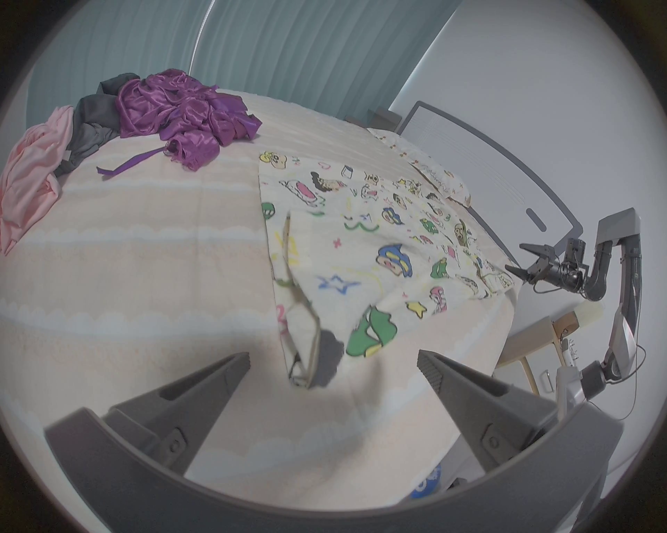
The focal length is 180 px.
Input: Report the depth value at the spot at pixel (x=397, y=180).
Output: About 19.2 inches.
Input: What margin of depth does the spot at pixel (x=269, y=248) have over the spot at pixel (x=229, y=303)?
Output: by 1.5 inches
Input: How far does the spot at pixel (x=231, y=233) lie from the point of view of this shot?
Output: I'd say 5.5 inches.
Input: ok so the spot at pixel (x=182, y=302) and the spot at pixel (x=458, y=142), which one is further away from the camera in this shot
Output: The spot at pixel (x=458, y=142) is the more distant one.
Input: The spot at pixel (x=347, y=150) is how far from the camera?
Output: Depth: 18.3 inches.
